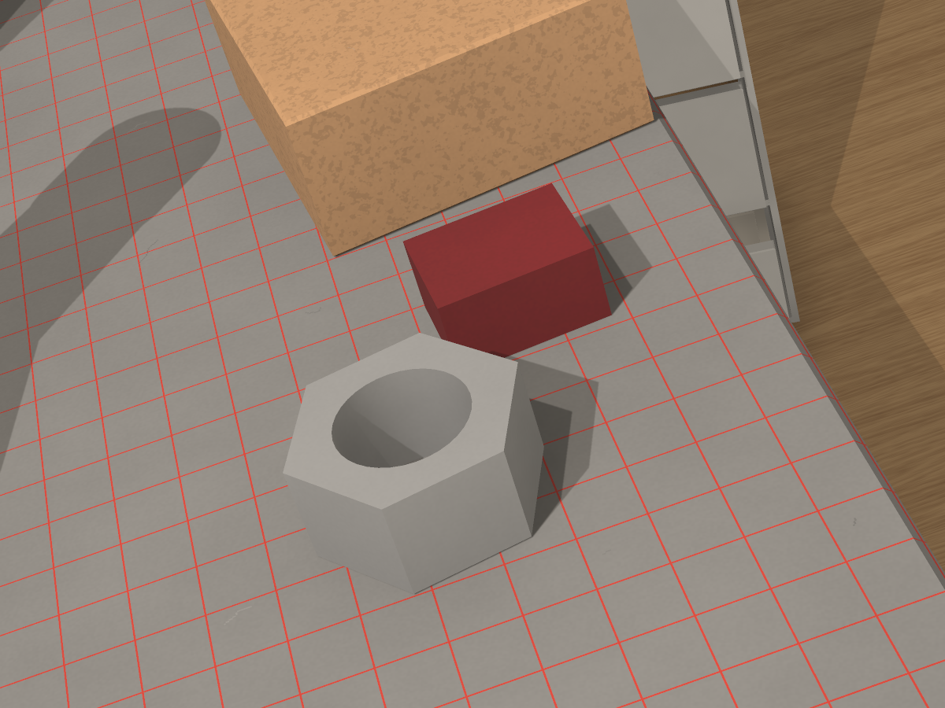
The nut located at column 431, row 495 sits 34.6 centimeters from the camera.
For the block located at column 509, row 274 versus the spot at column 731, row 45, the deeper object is the spot at column 731, row 45.
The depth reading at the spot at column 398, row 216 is 43.7 centimeters.
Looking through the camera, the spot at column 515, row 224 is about 40.2 centimeters away.
